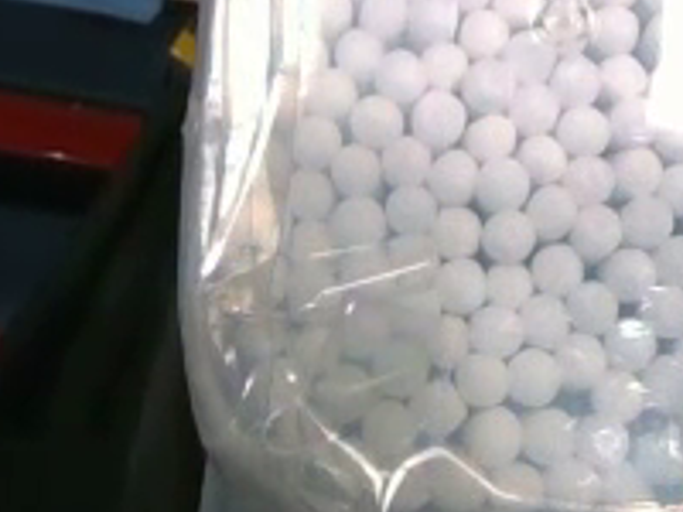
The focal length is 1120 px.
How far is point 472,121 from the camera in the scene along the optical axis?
87mm

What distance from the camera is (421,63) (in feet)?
0.28

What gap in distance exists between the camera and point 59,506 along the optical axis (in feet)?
0.26

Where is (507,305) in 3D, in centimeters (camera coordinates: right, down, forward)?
(1.2, 0.4, 8.5)

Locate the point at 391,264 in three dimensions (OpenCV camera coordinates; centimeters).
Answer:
(0.4, 0.0, 8.5)

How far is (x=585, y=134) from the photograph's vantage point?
0.09 metres

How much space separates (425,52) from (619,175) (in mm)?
18

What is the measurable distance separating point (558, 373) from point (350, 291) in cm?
1.7

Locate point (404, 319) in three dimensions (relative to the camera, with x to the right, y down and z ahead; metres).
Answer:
(0.005, 0.005, 0.085)

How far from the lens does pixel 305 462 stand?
8.6 cm

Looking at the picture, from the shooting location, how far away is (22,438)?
0.278 feet

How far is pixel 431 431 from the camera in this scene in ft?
0.28

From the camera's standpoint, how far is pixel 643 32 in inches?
3.44

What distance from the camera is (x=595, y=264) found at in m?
0.09
